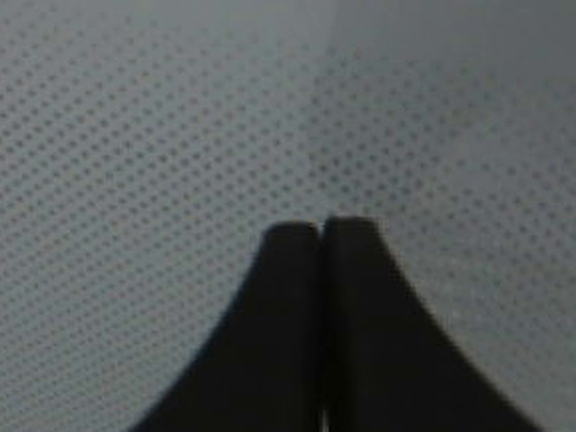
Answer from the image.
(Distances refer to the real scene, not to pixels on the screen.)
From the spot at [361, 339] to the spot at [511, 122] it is 69 mm.
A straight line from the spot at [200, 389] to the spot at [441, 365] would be 21 mm long.
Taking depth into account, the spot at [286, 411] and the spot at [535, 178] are 86 mm apart.
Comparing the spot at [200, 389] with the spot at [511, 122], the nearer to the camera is the spot at [200, 389].
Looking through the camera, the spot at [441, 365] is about 86 mm away.
